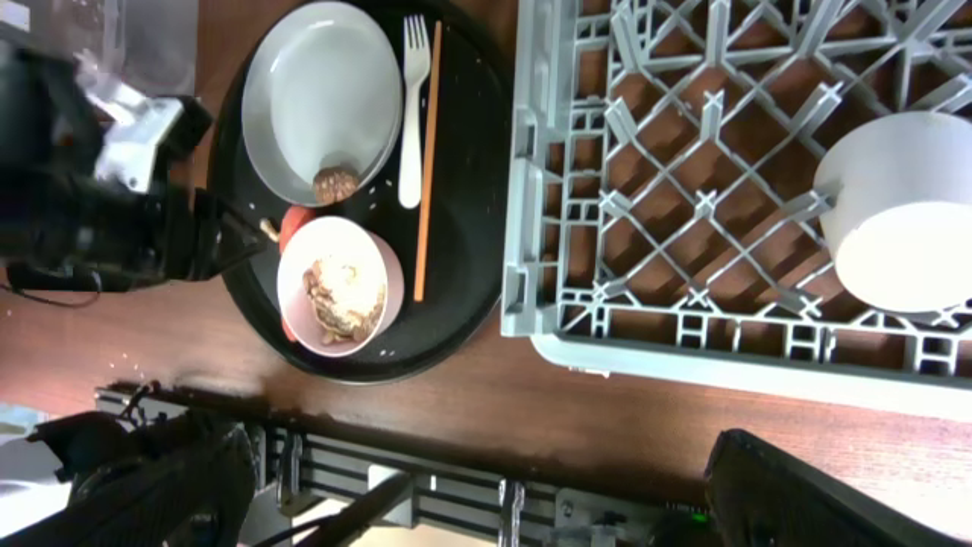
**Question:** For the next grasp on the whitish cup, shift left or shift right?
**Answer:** Right.

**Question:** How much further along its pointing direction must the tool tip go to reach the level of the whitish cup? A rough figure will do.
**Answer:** 13 centimetres.

